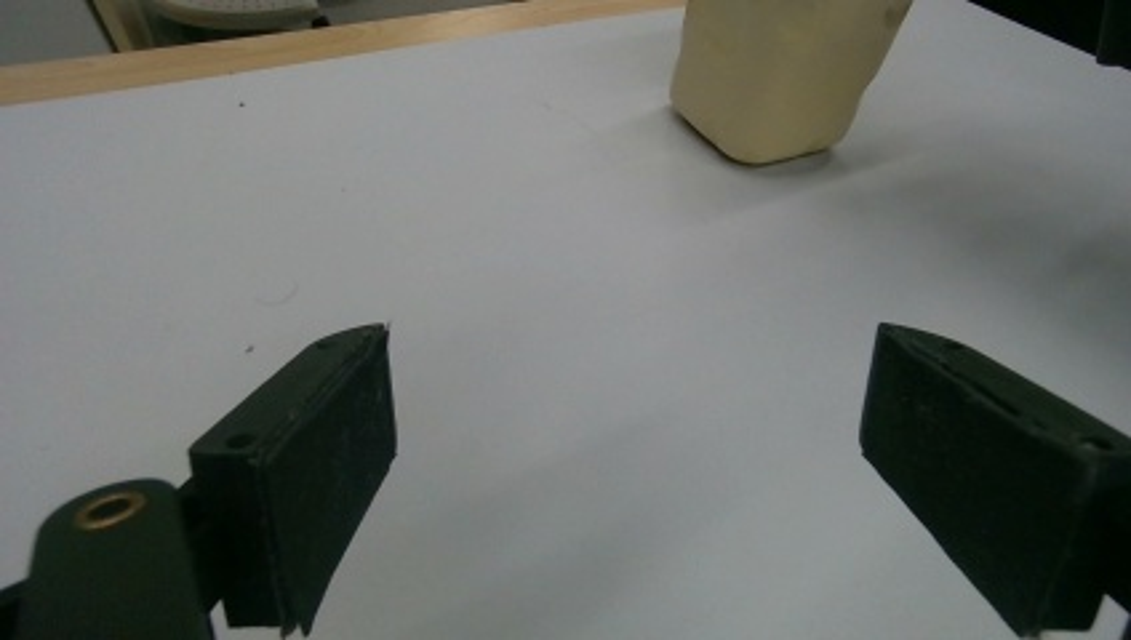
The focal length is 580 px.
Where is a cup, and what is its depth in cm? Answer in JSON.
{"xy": [780, 73], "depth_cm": 26.0}
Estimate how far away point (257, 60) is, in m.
0.381
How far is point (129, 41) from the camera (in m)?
1.135
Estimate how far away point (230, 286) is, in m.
0.223
